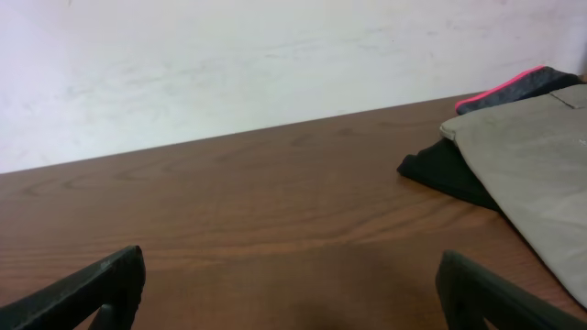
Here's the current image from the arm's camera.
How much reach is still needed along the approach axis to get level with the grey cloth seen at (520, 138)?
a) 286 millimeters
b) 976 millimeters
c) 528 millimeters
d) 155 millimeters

a

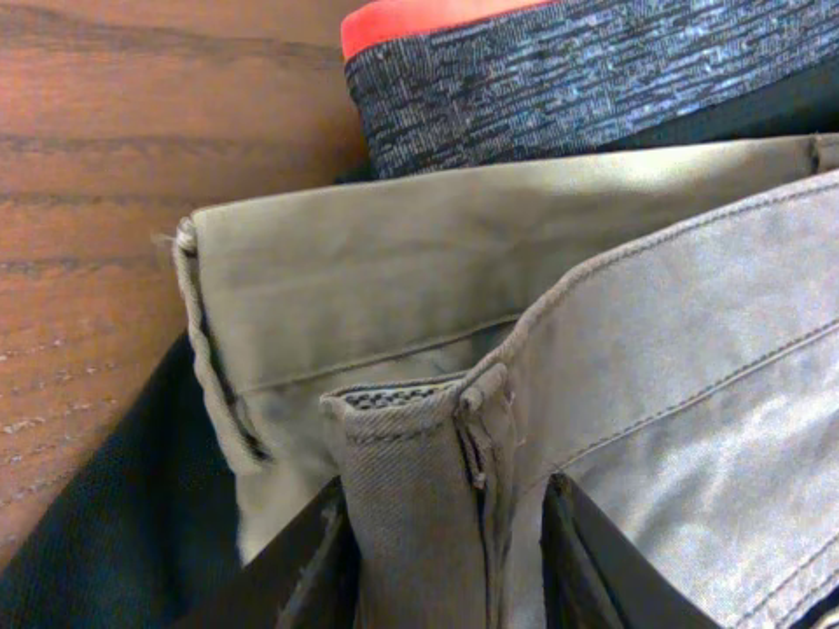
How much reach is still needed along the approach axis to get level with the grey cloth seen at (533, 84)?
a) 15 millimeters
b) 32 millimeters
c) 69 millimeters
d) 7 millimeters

c

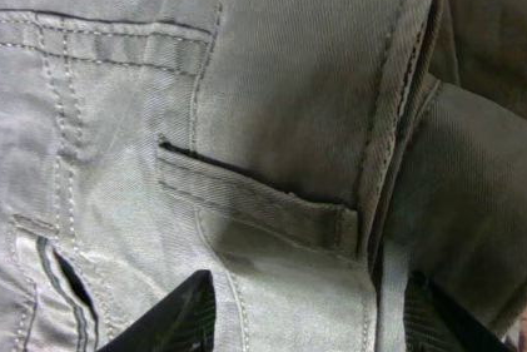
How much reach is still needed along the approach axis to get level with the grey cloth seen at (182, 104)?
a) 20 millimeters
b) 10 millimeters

a

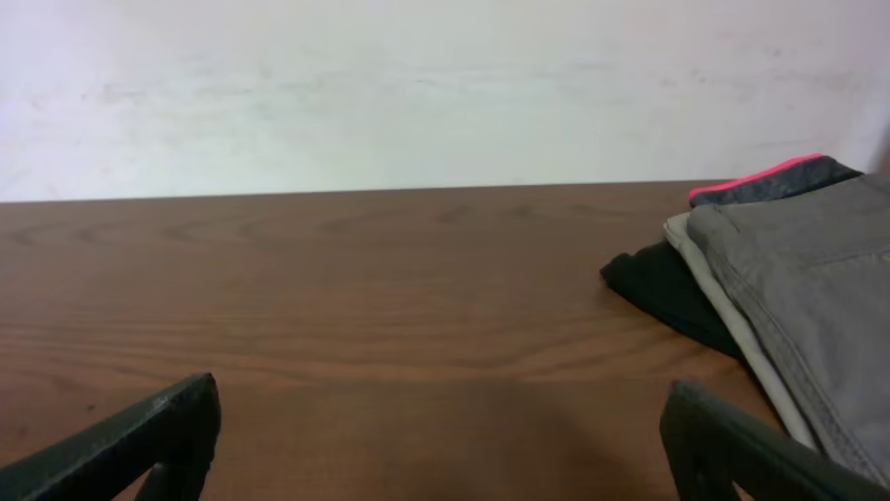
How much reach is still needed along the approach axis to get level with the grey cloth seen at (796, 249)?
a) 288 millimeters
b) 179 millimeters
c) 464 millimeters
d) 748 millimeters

a

